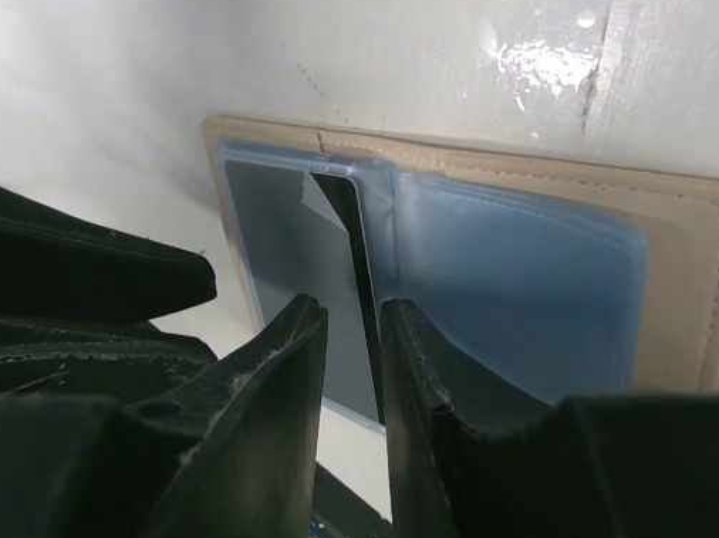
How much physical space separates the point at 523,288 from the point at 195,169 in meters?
0.137

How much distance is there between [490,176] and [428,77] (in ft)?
0.086

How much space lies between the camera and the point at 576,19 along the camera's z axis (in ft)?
0.314

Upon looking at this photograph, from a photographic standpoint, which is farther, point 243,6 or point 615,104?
point 243,6

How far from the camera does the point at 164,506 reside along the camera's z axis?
40 millimetres

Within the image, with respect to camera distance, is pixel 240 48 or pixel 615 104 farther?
pixel 240 48

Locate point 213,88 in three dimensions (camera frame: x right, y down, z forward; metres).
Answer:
(-0.047, -0.059, 0.178)

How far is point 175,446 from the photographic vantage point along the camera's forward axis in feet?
0.135

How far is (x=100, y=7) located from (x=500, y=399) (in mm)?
208

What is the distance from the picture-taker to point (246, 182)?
0.175m

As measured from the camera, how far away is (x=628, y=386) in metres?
0.119

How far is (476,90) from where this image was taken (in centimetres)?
11.6

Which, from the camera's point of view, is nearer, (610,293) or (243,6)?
(610,293)

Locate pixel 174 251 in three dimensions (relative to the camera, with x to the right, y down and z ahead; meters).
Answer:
(-0.057, -0.005, 0.172)

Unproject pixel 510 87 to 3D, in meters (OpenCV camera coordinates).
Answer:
(0.031, -0.037, 0.110)

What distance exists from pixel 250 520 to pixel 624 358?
0.086 m

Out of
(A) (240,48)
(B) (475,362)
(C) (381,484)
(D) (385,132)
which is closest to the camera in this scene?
(B) (475,362)

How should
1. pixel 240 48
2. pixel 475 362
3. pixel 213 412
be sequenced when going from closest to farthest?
pixel 213 412 < pixel 475 362 < pixel 240 48

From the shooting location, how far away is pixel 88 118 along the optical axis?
256 mm

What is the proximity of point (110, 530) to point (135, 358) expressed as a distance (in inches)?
4.88

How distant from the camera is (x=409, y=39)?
0.121m

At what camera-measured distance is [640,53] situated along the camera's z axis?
0.300ft

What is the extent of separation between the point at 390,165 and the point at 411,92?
0.066 ft
